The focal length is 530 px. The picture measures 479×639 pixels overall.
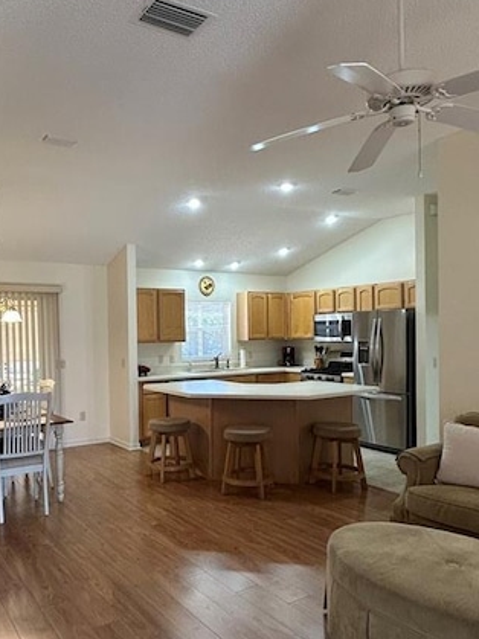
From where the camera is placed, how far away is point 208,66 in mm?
3202

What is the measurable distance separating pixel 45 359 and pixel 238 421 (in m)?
3.09

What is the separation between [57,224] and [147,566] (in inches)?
156

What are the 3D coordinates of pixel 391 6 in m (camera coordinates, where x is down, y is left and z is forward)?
(-1.55, -0.73, 2.79)

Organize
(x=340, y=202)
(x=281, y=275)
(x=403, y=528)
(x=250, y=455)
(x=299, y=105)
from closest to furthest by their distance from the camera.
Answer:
(x=403, y=528), (x=299, y=105), (x=250, y=455), (x=340, y=202), (x=281, y=275)

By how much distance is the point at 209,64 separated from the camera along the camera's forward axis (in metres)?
3.19

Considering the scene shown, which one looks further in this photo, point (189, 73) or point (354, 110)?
point (354, 110)

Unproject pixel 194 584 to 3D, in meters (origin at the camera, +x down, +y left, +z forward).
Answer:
(1.56, 0.28, 3.00)

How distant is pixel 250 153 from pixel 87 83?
1.76m

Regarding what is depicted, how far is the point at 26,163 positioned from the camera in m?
4.39

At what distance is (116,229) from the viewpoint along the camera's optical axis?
6.23 meters

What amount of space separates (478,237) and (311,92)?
1762 mm

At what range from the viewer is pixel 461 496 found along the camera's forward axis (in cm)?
332

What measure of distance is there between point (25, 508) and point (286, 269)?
6019 mm

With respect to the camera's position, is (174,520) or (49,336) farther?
(49,336)

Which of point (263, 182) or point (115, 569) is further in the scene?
point (263, 182)

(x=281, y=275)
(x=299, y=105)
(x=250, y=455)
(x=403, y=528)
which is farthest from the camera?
(x=281, y=275)

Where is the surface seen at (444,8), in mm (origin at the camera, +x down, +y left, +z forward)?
(-1563, -1009, 2850)

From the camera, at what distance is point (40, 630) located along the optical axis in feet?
8.09

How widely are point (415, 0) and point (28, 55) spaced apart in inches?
80.4

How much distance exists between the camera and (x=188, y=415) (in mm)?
5640

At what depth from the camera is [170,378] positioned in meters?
7.36

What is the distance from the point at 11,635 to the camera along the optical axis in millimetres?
2418
